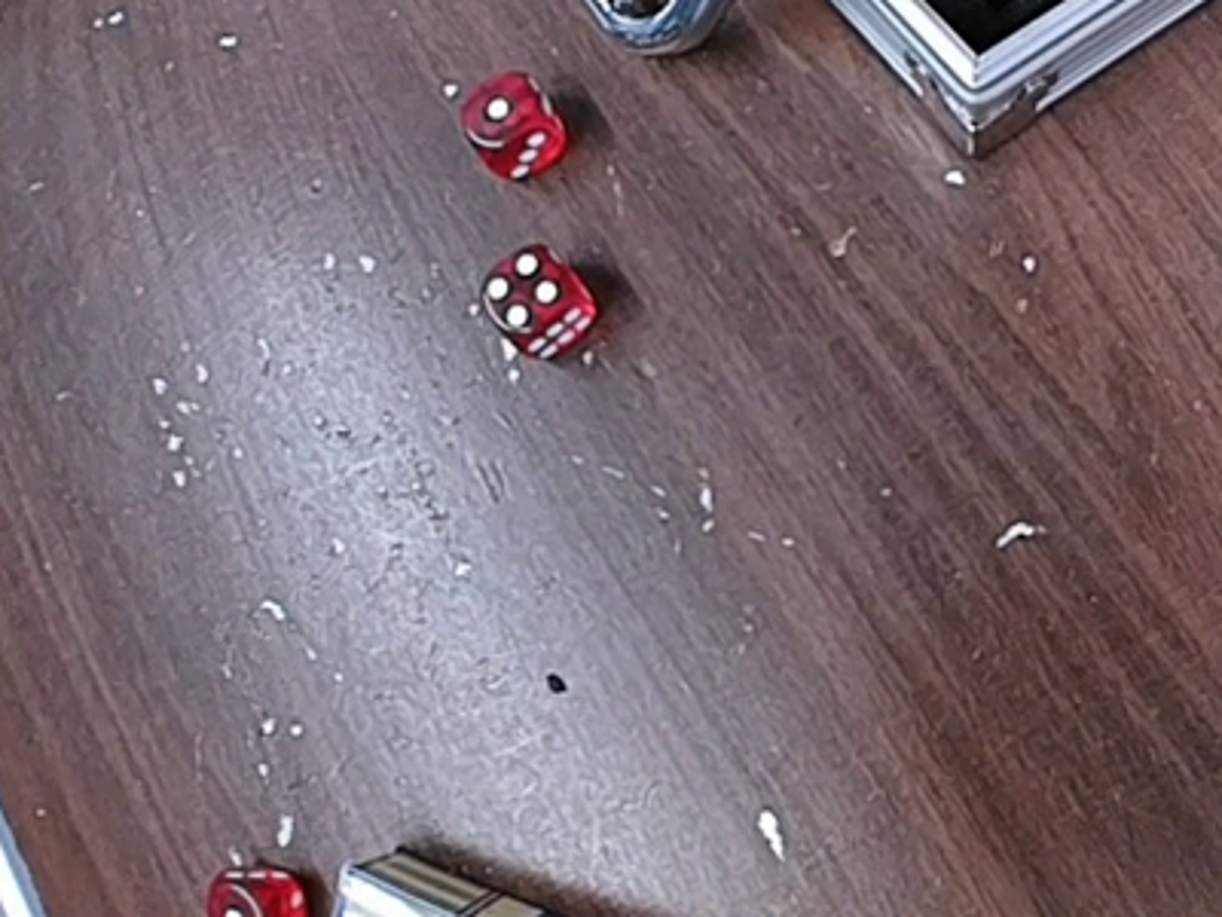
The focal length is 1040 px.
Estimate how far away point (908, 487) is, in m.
0.182
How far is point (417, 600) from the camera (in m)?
0.194
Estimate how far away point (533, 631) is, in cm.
19.0
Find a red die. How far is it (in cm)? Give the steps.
Location: (542, 304)
Edges: (499, 264), (577, 342)
Apparent size = √((577 - 499)² + (342 - 264)²) = 110 px
Real size ≈ 2.1 cm
Distance = focal length × real size / apparent size = 1040 × 2.1 / 110 = 19.9 cm
